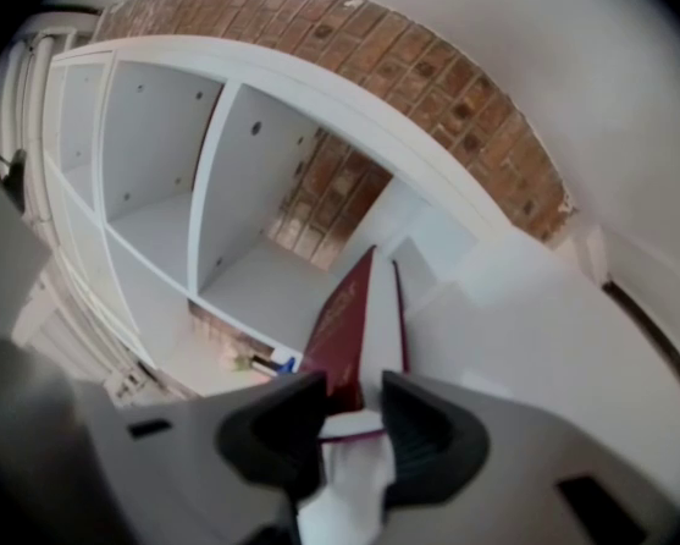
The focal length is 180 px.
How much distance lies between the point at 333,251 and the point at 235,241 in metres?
0.29

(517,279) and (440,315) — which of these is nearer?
(517,279)

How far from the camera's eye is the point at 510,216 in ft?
1.22

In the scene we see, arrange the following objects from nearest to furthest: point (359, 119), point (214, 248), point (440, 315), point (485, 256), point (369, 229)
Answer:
point (359, 119), point (485, 256), point (440, 315), point (214, 248), point (369, 229)

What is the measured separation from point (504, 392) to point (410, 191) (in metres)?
0.34

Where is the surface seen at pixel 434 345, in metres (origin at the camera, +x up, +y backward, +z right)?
(-0.065, -0.145, 0.084)

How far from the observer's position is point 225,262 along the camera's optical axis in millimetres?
268

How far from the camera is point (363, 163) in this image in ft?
1.26

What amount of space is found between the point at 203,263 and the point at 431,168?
0.27m

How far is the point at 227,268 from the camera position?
0.929 ft

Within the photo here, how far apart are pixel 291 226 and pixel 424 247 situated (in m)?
0.37

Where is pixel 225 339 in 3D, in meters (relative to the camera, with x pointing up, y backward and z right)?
(-0.343, -0.846, -0.608)

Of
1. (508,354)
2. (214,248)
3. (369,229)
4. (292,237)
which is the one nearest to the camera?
(508,354)

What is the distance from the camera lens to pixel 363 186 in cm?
41.2

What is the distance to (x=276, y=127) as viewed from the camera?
0.18 metres

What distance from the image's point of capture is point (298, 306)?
318 millimetres

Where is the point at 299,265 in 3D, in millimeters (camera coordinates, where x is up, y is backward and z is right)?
(15, -401, -89)

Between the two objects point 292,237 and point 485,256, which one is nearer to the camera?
point 485,256

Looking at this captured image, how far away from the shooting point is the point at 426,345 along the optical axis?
5.99 inches

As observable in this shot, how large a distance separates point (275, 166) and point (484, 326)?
31.4 cm

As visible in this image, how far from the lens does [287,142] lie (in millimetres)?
229

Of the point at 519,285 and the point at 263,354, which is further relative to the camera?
the point at 263,354

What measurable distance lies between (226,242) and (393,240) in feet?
0.95
